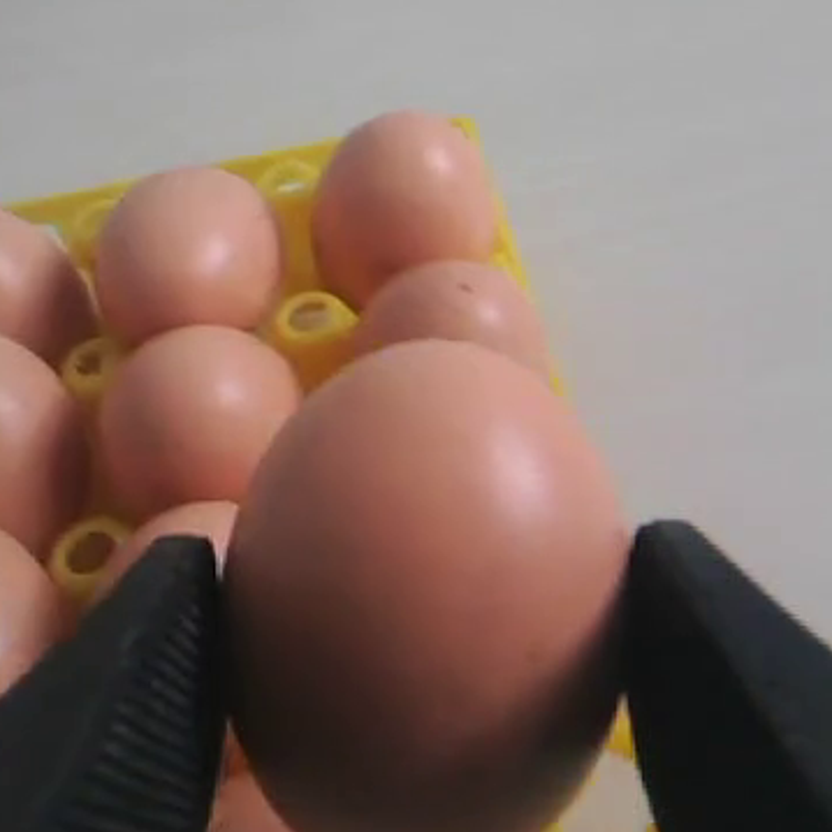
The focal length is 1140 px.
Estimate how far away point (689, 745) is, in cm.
9.8
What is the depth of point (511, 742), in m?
0.100
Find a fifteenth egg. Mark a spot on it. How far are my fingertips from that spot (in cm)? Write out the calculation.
Where the fingertips would meet: at (421, 618), depth ≈ 12.0 cm
Fifteenth egg: at (425, 548), depth ≈ 9.9 cm
Ahead = object depth - fingertip depth = 9.9 - 12.0 = -2.1 cm
Right of the fingertips ≈ 0.0 cm
Down from the fingertips ≈ -1.2 cm
Total distance = √(ahead² + right² + down²) = √((-2.1)² + 0.0² + (-1.2)²) = 2.4 cm
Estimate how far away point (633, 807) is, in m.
0.216
